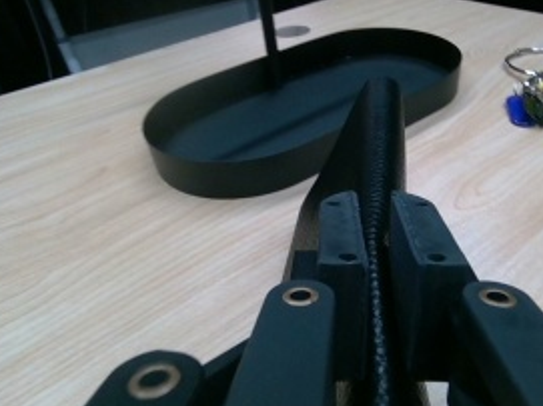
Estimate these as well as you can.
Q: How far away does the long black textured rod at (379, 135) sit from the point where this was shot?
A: 184 millimeters
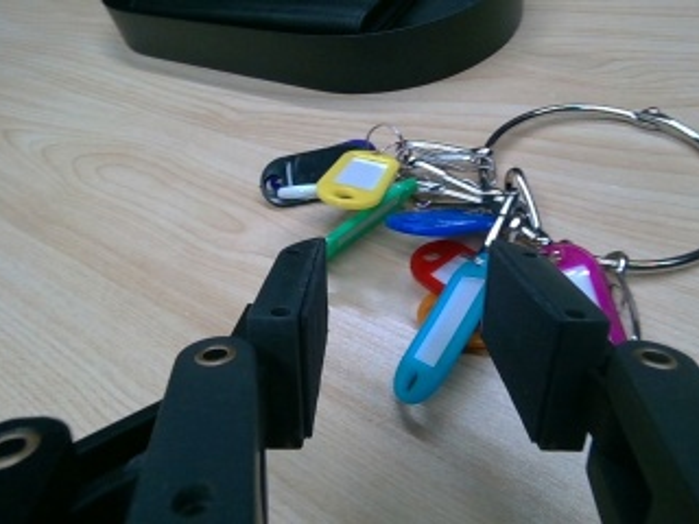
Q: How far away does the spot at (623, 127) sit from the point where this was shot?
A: 187 millimeters
